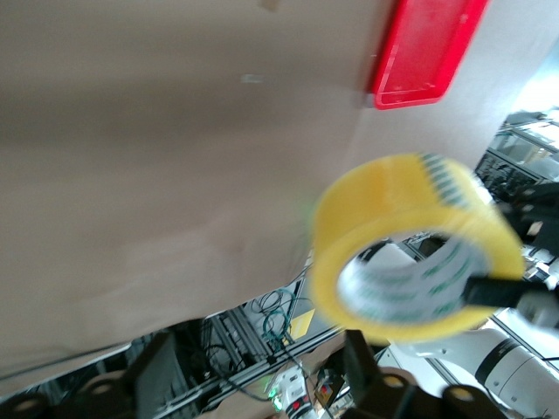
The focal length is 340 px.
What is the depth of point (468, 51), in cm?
84.2
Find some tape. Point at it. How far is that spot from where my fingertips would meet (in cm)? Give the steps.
Where the fingertips would meet: at (261, 341), depth ≈ 16.4 cm
Tape: at (406, 194), depth ≈ 26.3 cm
Forward = object depth − fingertip depth = 26.3 − 16.4 = 9.9 cm
Right of the fingertips ≈ 10.7 cm
Down from the fingertips ≈ -7.7 cm
Distance = √(forward² + right² + down²) = √(9.9² + 10.7² + (-7.7)²) = 16.5 cm
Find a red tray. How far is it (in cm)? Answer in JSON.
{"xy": [431, 30], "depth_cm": 71.5}
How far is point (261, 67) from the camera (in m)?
0.547
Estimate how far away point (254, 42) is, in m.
0.515
